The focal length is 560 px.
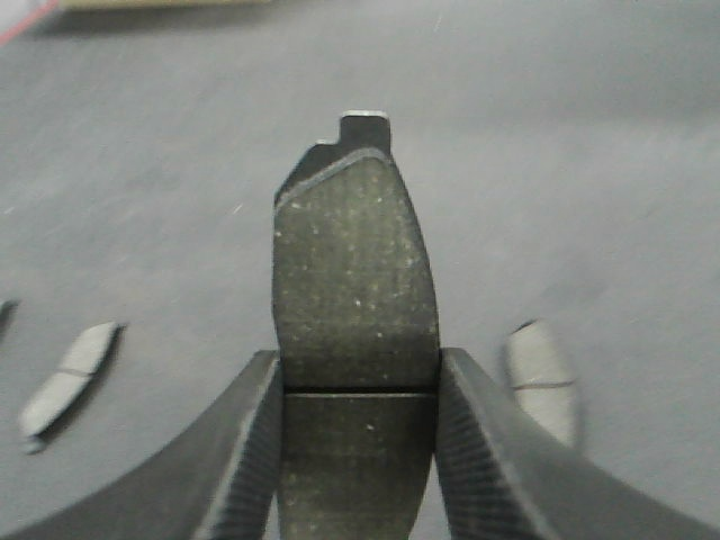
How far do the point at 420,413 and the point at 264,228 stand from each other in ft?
1.41

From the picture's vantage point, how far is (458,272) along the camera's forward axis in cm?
45.3

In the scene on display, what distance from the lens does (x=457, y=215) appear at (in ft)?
1.64

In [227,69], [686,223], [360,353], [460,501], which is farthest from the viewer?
[227,69]

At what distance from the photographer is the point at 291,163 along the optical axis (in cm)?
59.8

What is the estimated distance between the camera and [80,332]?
0.48 meters

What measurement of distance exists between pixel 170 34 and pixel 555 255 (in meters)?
0.75

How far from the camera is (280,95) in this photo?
70.7 centimetres

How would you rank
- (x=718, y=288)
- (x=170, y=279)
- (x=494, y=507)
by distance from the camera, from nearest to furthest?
(x=494, y=507)
(x=718, y=288)
(x=170, y=279)

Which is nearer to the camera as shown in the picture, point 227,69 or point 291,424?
point 291,424

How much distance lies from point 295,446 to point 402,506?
0.095 feet

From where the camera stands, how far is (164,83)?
784 millimetres

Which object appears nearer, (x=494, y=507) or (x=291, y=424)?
(x=494, y=507)

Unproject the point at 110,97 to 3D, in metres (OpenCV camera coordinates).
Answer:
(-0.348, -0.218, 0.785)

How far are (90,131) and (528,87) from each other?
0.55m

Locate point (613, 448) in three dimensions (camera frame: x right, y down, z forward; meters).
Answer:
(0.153, 0.118, 0.337)

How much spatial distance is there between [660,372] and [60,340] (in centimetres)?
46.6

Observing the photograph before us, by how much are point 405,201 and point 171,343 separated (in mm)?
384

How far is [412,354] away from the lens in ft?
0.39

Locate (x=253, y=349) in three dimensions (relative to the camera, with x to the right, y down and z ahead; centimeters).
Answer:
(-8.3, 7.6, 43.5)

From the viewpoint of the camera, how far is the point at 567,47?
67.2cm

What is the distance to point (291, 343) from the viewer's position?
4.58 inches

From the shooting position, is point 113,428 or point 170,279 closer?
point 113,428
